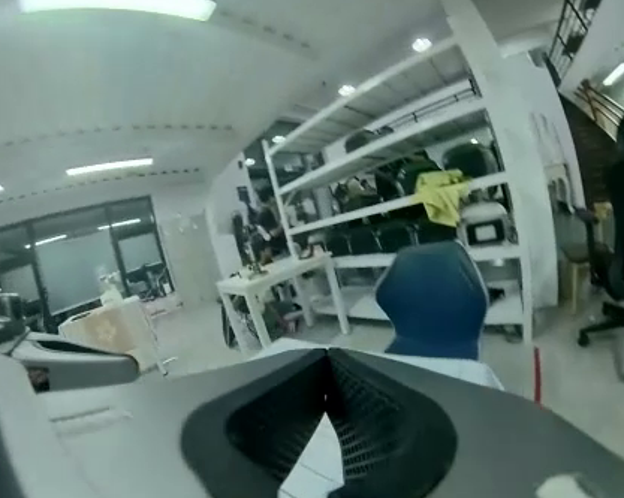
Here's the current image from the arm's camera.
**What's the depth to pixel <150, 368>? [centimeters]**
205.9 centimeters

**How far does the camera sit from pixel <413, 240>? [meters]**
1.543 meters

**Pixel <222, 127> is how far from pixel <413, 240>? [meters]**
3.313 meters

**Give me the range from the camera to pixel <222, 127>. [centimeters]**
320.7 centimeters

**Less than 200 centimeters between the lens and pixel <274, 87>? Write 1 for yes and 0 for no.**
0

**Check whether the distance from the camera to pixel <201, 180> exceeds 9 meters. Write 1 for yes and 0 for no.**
0

